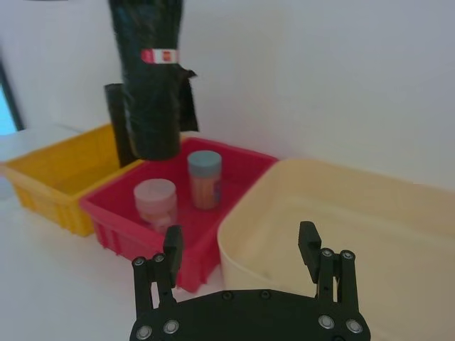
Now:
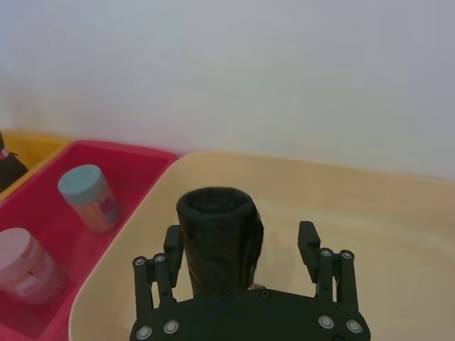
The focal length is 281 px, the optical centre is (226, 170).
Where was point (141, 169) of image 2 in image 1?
[241, 167]
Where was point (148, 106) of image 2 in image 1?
[263, 115]
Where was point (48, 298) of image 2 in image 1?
hidden
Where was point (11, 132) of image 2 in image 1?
hidden
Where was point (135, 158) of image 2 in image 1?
[239, 157]
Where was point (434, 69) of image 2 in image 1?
out of view
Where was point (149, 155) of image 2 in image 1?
[253, 156]
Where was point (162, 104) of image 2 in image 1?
[276, 115]
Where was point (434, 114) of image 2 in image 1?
out of view
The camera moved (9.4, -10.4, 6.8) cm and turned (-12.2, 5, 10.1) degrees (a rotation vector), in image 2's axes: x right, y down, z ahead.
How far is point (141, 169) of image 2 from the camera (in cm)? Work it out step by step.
Match in image 1: (241, 167)
Lens distortion: small
Corrected for the turn = (241, 167) rotated by (12.2, -5, -10.1) degrees = (210, 106)
Disparity in x = 210 - 141 = 69 px
Pixels from centre = 210 - 226 = -16 px
Depth = (focal length · move right - pixels from centre · move ahead) / disparity = (281 · 9.4 - (-16) · 6.8) / 69 = (2641.4 - (-108.8)) / 69 = 2750.2 / 69 = 39.9 cm
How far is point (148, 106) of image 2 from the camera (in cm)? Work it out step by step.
Match in image 1: (263, 115)
Lens distortion: small
Corrected for the turn = (263, 115) rotated by (12.2, -5, -10.1) degrees = (224, 46)
Disparity in x = 224 - 148 = 76 px
Pixels from centre = 224 - 226 = -2 px
Depth = (focal length · move right - pixels from centre · move ahead) / disparity = (281 · 9.4 - (-2) · 6.8) / 76 = (2641.4 - (-13.6)) / 76 = 2655 / 76 = 34.9 cm
